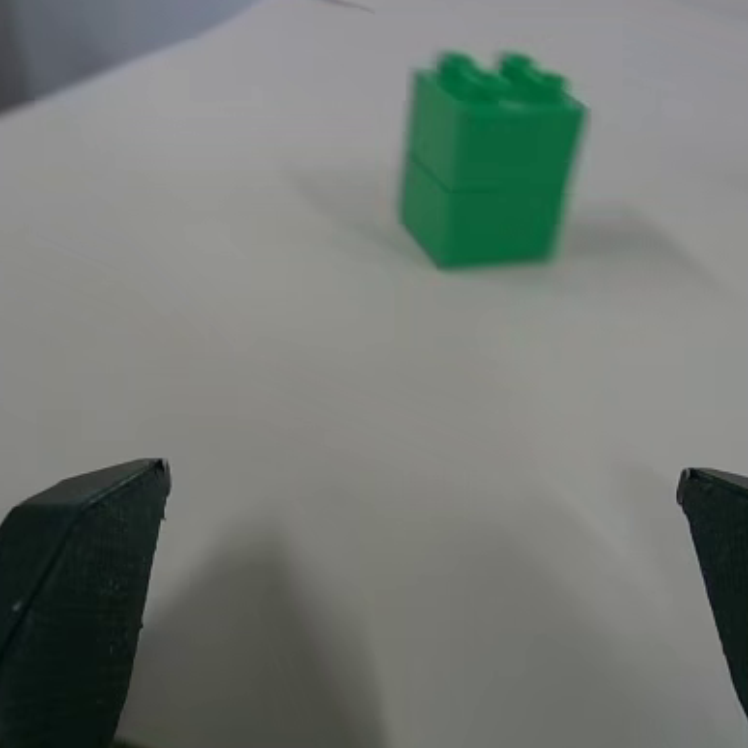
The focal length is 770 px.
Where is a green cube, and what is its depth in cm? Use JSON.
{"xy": [491, 163], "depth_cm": 18.2}
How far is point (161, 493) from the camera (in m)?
0.095
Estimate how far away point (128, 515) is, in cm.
8.6
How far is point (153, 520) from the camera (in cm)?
9.3
